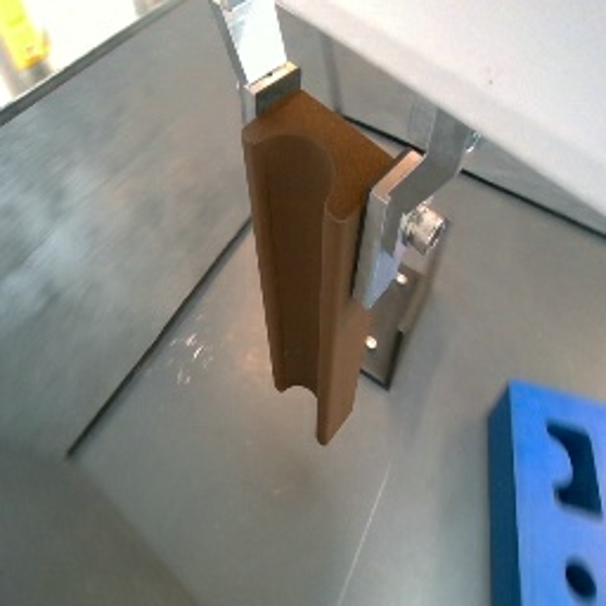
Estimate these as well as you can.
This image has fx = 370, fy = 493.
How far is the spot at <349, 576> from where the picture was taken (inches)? Approx. 11.4 inches
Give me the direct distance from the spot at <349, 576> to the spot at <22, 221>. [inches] Approx. 14.3 inches
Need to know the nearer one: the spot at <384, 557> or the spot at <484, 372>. The spot at <384, 557>
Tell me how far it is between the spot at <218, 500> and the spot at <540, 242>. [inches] Approx. 16.9 inches
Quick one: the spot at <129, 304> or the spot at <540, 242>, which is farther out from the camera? The spot at <540, 242>
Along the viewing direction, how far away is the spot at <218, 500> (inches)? Approx. 12.6 inches
